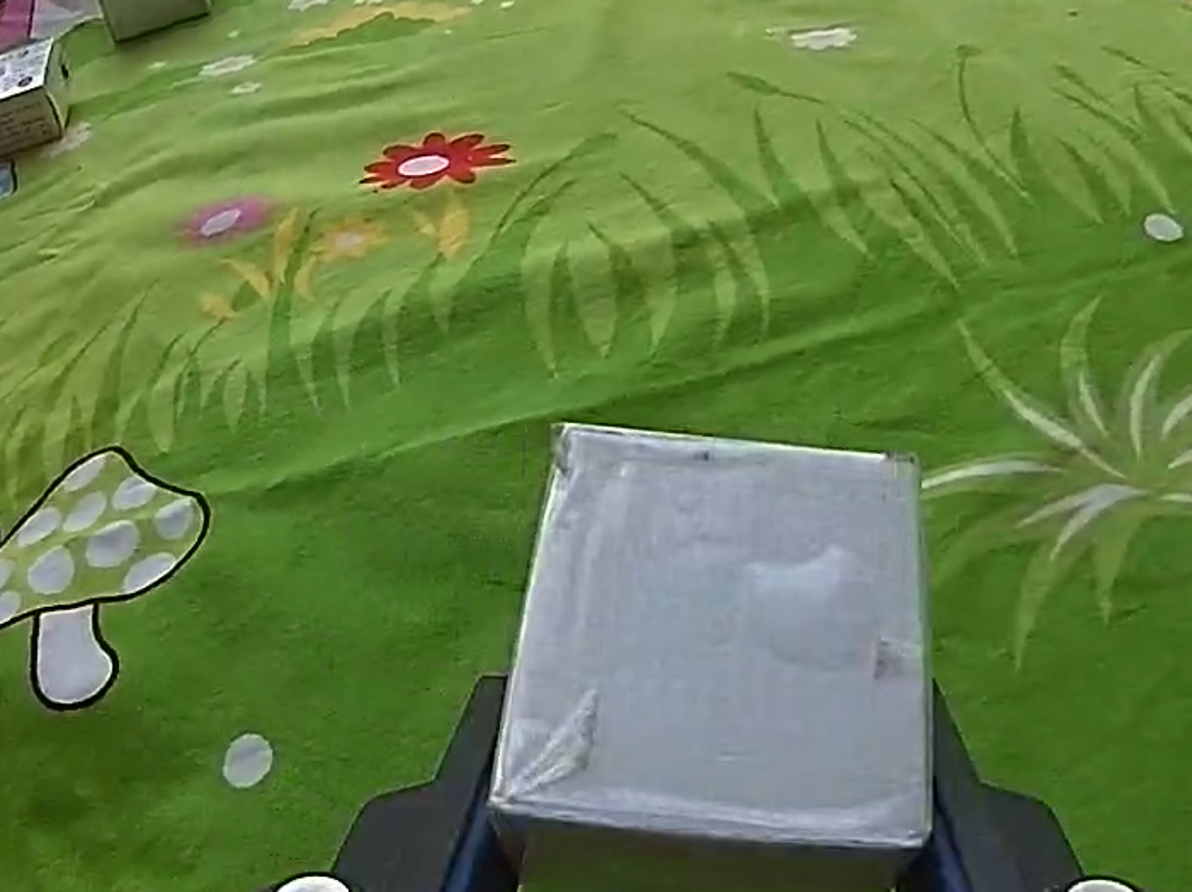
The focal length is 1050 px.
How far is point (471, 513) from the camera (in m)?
0.187
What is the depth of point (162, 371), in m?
0.219
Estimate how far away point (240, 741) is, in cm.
15.5
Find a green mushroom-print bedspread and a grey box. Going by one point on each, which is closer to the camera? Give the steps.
Green mushroom-print bedspread: pixel (1128, 116), depth ≈ 27.8 cm
Grey box: pixel (713, 722), depth ≈ 9.2 cm
Compare the depths: 9.2 < 27.8
Closer to the camera: grey box
